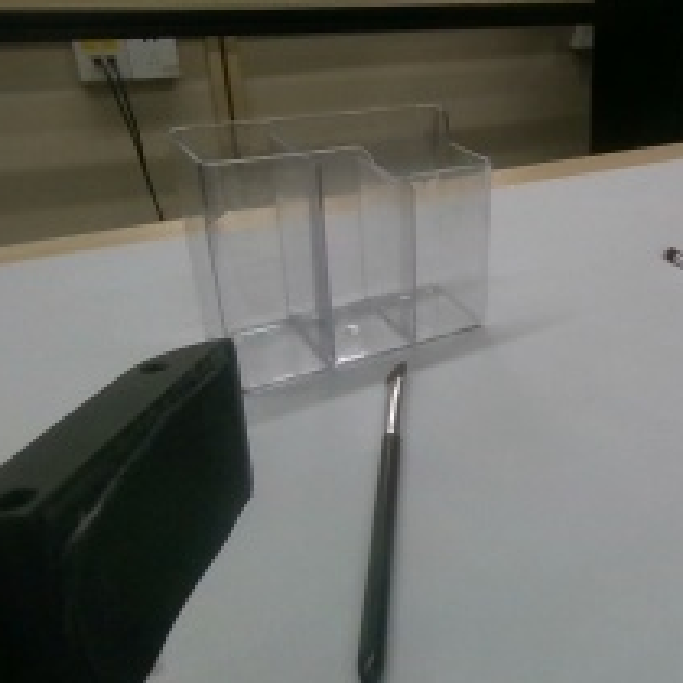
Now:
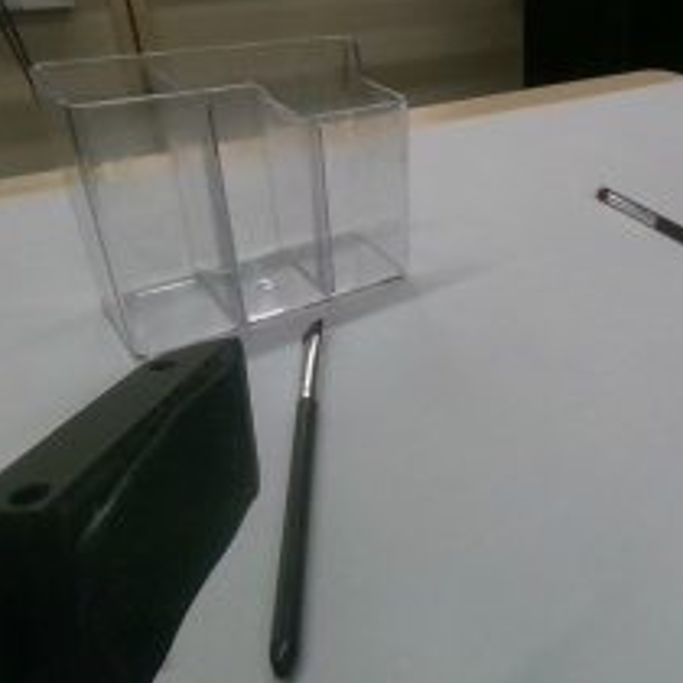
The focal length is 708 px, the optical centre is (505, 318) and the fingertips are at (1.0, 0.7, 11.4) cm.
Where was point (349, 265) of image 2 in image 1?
[429, 314]
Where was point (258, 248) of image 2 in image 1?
[347, 296]
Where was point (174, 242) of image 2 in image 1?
[273, 287]
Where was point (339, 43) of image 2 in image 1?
[431, 111]
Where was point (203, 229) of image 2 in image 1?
[301, 276]
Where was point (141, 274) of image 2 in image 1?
[243, 316]
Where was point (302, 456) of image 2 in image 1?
[386, 487]
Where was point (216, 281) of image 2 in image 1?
[309, 324]
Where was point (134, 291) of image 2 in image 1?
[236, 331]
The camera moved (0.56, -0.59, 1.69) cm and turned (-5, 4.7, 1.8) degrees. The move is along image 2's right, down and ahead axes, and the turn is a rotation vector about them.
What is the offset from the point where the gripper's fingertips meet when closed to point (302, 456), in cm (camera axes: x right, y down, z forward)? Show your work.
In image 1: (386, 487)
Lens distortion: small
Corrected for the turn = (386, 487) rotated by (5, -4.7, -1.8) degrees = (332, 430)
Shift in x = 332 - 302 = 30 px
Pixels from centre = 332 - 505 = -173 px
Depth = (focal length × move right - pixels from centre × move ahead) / shift = (708 × 0.56 - (-173) × 1.69) / 30 = (396.48 - (-292.37)) / 30 = 688.85 / 30 = 23.0 cm
Right of the camera = (x - centre x) × depth / focal length = (302 - 505) × 23.0 / 708 = -6.6 cm
Down from the camera = (y - centre y) × depth / focal length = (456 - 318) × 23.0 / 708 = 4.5 cm
Offset = (right, down, depth) - fingertips = (-6.6, 4.5, 23.0) - (1.0, 0.7, 11.4) = (-7.6, 3.8, 11.6) cm
Would closing now pinch that exact spot? no
